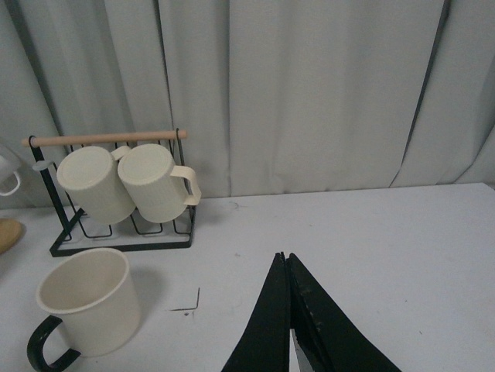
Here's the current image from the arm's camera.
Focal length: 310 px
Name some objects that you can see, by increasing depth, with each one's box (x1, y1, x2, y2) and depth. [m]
- white cup: [27, 248, 141, 371], 0.385 m
- white cup: [56, 146, 135, 224], 0.400 m
- white cup: [118, 144, 201, 223], 0.417 m
- white cup: [0, 145, 21, 196], 0.481 m
- black wire mug rack: [22, 129, 196, 257], 0.487 m
- grey curtain: [0, 0, 495, 208], 0.504 m
- round wooden object: [0, 219, 22, 254], 0.533 m

